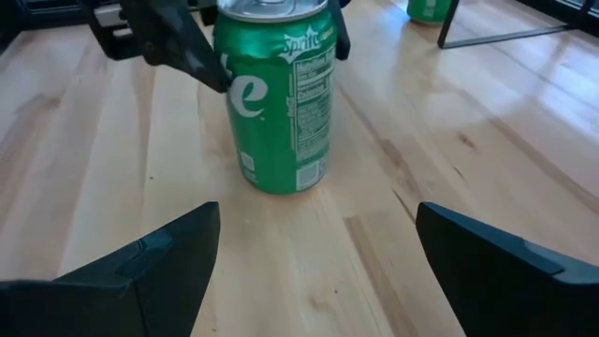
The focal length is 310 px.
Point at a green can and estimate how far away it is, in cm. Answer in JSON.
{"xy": [275, 36], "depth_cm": 14.5}
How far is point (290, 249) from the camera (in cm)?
18.9
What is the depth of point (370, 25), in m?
0.415
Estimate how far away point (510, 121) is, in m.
0.270
